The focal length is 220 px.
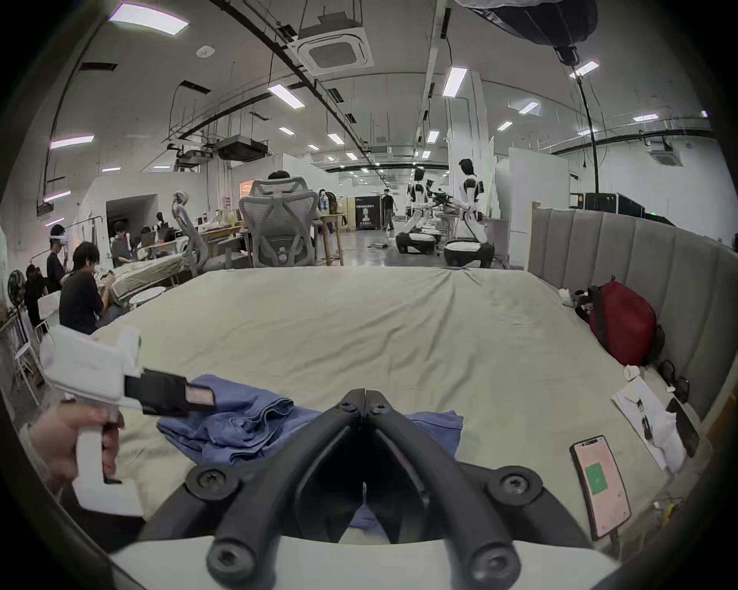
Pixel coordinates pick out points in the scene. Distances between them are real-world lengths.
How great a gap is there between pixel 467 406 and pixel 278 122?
900.2 cm

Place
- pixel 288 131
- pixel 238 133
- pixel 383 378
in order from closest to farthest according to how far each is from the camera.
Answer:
pixel 383 378 → pixel 238 133 → pixel 288 131

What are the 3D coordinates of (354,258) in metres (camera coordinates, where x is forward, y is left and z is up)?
(3.731, 0.242, 0.638)

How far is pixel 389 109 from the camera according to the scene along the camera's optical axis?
554.7cm

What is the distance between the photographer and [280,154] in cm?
580.7

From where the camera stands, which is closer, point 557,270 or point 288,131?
point 557,270

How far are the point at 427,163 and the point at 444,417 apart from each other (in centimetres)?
818.9

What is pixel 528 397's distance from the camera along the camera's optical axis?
280mm

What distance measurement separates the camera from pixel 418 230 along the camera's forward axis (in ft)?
12.900

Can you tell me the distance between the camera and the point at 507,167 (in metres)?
2.387

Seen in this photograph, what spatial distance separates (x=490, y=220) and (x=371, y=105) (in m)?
6.026

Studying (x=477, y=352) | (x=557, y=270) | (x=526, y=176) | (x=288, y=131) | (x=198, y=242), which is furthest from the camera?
(x=288, y=131)

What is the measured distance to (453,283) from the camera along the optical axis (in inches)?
32.58

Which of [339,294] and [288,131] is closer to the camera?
[339,294]

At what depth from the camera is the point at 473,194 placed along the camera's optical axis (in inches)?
97.23

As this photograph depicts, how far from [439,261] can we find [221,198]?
730.6 cm

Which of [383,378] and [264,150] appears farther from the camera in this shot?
[264,150]

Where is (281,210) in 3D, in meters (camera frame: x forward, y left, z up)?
(1.209, 0.539, 0.521)

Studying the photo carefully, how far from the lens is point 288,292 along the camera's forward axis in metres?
0.789

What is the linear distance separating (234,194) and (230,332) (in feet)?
27.587

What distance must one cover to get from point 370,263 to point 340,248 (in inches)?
28.71

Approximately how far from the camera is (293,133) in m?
6.175

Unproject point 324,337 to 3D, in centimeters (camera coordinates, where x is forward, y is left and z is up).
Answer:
(49.3, 10.3, -9.7)
